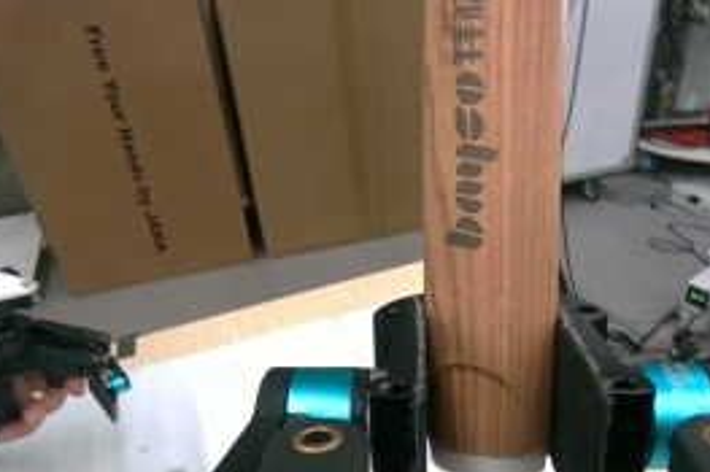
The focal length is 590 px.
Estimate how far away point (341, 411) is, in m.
0.083
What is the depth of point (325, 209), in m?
2.175
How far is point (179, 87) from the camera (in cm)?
177.6
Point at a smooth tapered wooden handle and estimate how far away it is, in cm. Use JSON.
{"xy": [492, 60], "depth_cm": 8.6}
